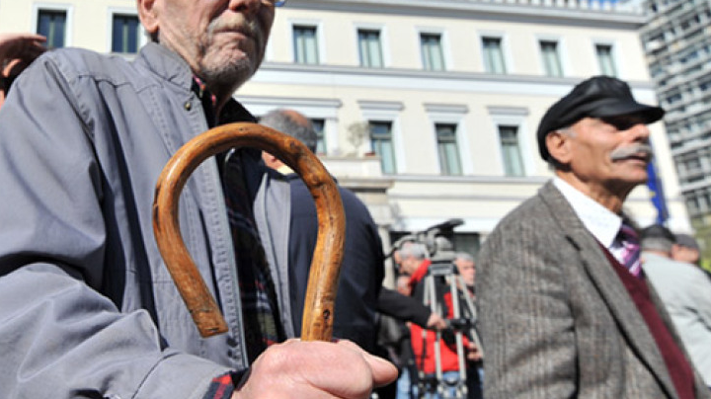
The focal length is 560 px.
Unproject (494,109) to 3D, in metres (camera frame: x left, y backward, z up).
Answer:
(-5.83, -25.54, 3.85)

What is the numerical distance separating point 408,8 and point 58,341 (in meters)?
27.0

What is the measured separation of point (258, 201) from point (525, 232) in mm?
1097

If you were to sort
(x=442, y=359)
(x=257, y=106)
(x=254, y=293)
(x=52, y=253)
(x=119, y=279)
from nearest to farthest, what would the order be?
1. (x=52, y=253)
2. (x=119, y=279)
3. (x=254, y=293)
4. (x=442, y=359)
5. (x=257, y=106)

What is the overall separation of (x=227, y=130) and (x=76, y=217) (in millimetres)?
290

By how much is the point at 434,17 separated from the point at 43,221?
27444 mm

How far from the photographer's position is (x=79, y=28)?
20.8m

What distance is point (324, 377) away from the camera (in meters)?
0.61

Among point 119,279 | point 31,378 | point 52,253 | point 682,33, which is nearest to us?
point 31,378

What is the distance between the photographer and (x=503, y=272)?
80.0 inches

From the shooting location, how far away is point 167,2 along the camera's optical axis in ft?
4.65

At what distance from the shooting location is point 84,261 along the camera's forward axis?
2.75 ft

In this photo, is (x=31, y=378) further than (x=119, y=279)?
No

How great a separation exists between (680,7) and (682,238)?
304 feet

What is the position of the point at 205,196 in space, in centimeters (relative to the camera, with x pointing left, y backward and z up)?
(31, -111, 1)

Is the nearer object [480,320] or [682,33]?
[480,320]

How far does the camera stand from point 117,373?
65 centimetres

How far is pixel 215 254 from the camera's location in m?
1.07

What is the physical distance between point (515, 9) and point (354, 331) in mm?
27560

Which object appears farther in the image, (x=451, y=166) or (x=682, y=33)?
(x=682, y=33)

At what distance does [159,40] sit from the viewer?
1446 millimetres

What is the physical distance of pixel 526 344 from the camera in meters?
1.84

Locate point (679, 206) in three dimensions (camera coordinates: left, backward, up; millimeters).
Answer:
(-13492, -25830, -403)
